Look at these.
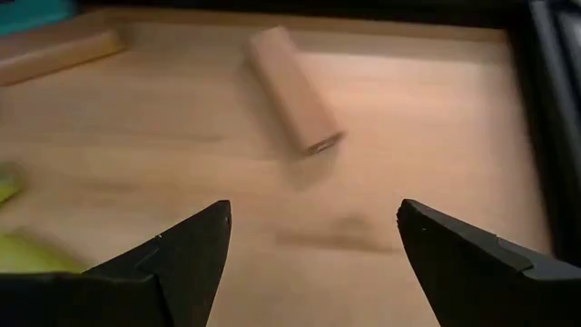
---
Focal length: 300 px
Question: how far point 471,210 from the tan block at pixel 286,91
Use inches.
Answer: Best guess: 4.4 inches.

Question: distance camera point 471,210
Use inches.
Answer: The camera is 5.5 inches from point 471,210.

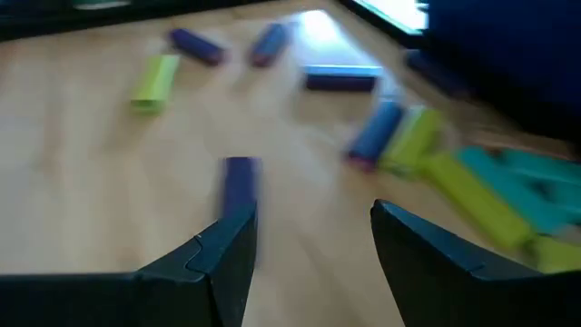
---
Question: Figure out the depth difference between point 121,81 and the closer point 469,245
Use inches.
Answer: Something like 8.2 inches.

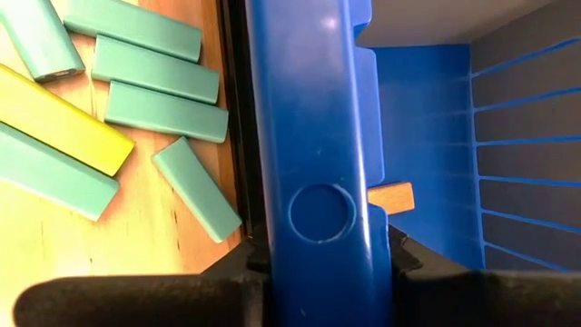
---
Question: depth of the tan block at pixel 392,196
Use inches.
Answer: That's 9.5 inches.

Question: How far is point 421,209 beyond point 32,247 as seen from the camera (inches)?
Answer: Point 421,209 is 4.4 inches farther back.

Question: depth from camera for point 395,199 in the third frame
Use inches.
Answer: Its depth is about 9.6 inches.

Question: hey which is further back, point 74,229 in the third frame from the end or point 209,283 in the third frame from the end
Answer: Point 74,229 in the third frame from the end, it's more distant.

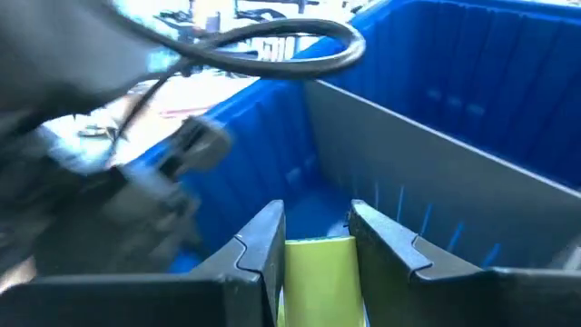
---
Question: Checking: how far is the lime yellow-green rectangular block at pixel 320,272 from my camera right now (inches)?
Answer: 3.2 inches from the camera.

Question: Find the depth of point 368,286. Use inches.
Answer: 3.2 inches, roughly.

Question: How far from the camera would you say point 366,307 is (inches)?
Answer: Approximately 3.3 inches.

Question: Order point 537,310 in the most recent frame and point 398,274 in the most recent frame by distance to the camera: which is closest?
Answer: Point 537,310 in the most recent frame sits closer.

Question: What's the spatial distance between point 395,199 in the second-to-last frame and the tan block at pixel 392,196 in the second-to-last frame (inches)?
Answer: My estimate is 0.2 inches.

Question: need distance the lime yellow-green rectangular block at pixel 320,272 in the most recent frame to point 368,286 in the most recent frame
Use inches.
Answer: Straight line: 0.5 inches.

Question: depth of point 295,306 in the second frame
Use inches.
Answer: Roughly 6.1 inches from the viewpoint.

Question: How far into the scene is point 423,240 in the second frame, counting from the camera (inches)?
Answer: Close to 2.9 inches.

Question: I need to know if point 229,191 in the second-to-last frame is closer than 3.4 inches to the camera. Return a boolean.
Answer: false

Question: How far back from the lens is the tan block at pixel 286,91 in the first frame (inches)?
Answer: About 6.4 inches.

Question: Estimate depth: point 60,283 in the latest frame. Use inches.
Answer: It's about 1.4 inches away.

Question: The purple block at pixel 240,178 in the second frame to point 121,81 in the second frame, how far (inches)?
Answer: Around 7.0 inches, point to point.

